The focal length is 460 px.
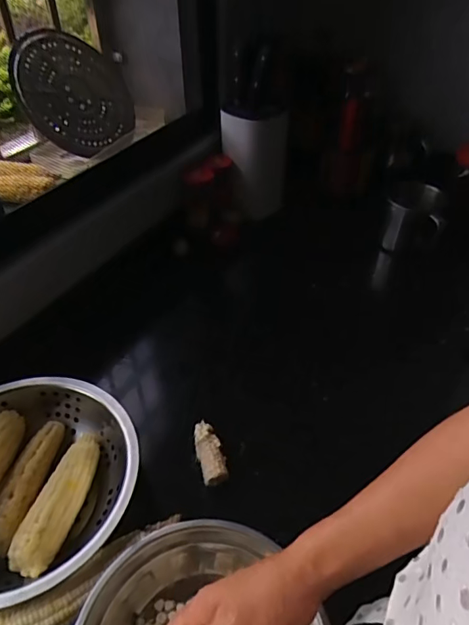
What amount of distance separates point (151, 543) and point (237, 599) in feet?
0.514

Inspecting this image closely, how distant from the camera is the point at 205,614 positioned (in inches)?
13.93

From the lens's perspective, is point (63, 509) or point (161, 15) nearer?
point (63, 509)

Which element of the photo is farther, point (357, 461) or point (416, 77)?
point (416, 77)

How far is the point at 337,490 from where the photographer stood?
1.922ft

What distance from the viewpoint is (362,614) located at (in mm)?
381

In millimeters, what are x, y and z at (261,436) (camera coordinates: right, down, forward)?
(36, 164, 613)

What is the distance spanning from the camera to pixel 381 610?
14.18 inches

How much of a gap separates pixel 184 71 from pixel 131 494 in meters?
0.880

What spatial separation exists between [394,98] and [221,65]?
15.55 inches

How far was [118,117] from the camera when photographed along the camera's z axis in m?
1.043

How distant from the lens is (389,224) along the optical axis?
93.6cm

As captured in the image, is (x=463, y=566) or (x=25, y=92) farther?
(x=25, y=92)

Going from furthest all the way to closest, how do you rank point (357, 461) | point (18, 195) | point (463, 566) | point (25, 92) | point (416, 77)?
1. point (416, 77)
2. point (25, 92)
3. point (18, 195)
4. point (357, 461)
5. point (463, 566)

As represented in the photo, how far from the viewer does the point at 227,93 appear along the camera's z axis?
96.1cm

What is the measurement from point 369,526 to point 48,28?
3.569 ft

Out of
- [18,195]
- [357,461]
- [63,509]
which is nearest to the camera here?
[63,509]

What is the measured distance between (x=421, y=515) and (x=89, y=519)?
38.1cm

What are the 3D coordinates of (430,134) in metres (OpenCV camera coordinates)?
(0.477, -0.434, 1.129)

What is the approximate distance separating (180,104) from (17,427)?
0.815m

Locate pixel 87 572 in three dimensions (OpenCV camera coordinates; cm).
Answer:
(-14.8, 26.0, 46.4)

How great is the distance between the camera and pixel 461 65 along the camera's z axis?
38.89 inches

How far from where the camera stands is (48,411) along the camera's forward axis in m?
0.627
